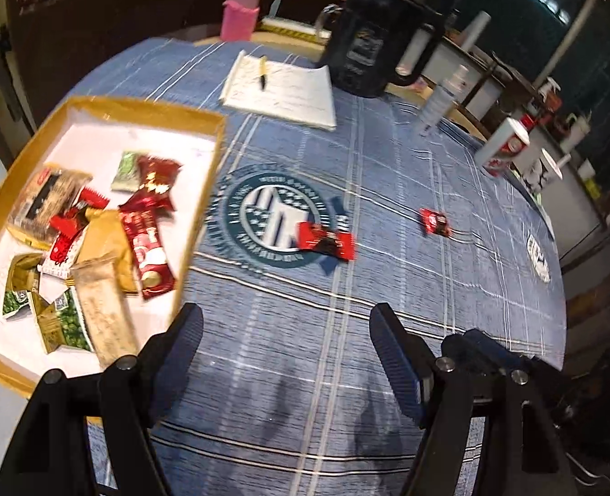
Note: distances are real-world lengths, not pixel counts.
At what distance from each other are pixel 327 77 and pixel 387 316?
0.47 meters

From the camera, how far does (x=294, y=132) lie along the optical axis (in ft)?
1.19

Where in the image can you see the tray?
[205,172]

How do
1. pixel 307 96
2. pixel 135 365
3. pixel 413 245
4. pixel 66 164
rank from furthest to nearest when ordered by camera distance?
pixel 307 96
pixel 413 245
pixel 66 164
pixel 135 365

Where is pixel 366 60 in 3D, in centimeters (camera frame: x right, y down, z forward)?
(11.8, -33.7, 41.8)

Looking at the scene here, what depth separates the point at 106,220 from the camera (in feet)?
0.65

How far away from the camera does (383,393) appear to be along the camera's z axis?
9.40 inches

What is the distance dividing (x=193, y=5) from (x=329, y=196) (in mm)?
1429

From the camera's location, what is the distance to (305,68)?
0.48m

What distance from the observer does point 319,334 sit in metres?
0.25

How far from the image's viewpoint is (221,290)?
235 millimetres

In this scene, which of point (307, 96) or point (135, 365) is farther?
point (307, 96)

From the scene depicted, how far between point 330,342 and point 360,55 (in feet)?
1.54

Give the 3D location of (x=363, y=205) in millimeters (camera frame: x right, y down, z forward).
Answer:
(73, -52, 341)

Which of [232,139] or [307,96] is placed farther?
[307,96]

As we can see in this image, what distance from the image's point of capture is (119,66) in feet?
1.21

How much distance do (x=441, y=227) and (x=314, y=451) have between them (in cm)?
31.7

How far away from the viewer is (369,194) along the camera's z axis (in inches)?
13.92
